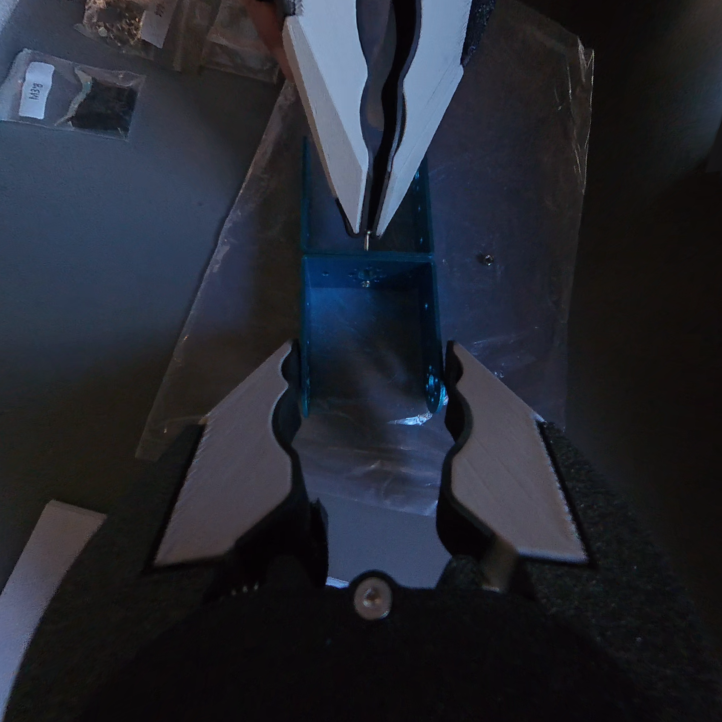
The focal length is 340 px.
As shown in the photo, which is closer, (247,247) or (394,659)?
(394,659)

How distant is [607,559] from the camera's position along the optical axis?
0.187 feet

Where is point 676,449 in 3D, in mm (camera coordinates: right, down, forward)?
(157, 44, 161)

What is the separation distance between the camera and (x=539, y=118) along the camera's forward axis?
0.21 meters

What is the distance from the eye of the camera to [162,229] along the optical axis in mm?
167

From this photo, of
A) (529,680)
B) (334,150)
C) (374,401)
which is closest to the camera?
(529,680)

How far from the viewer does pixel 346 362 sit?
15.8 centimetres

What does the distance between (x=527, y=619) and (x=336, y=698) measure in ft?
0.09

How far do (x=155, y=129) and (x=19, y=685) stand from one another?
212 mm

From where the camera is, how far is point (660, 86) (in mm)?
224

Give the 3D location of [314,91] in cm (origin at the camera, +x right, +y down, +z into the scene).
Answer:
(-1.5, -8.7, 11.6)

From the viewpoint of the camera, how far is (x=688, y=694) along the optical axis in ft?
0.14

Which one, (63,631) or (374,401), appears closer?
(63,631)

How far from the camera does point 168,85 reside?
18.7 centimetres

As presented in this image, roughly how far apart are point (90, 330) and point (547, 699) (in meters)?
0.18

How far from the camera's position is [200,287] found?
16.1cm

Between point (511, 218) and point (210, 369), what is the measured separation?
17.2cm

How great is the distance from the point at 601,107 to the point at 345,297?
0.21 m

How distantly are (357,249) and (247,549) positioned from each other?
14.4 centimetres

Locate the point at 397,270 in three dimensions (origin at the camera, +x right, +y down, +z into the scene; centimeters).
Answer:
(1.6, -3.9, 15.2)

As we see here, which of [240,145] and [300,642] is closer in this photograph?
[300,642]

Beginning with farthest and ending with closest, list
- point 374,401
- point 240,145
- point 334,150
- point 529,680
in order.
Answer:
point 240,145, point 374,401, point 334,150, point 529,680

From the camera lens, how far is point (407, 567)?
137 mm
